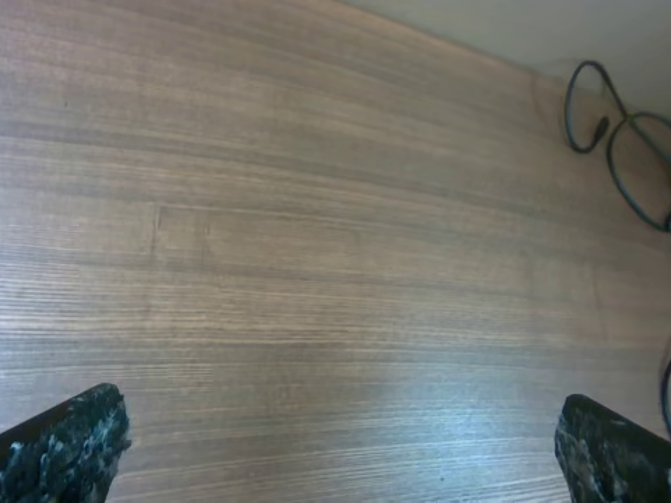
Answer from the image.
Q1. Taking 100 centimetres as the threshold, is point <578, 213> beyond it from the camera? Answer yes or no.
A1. No.

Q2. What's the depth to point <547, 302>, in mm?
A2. 479 millimetres.

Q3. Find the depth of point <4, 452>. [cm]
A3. 6.5 centimetres.

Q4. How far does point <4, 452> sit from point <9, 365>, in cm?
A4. 26.2 centimetres.

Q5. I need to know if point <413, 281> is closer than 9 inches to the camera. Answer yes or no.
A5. No.

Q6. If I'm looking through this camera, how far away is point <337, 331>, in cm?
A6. 37.0 centimetres.

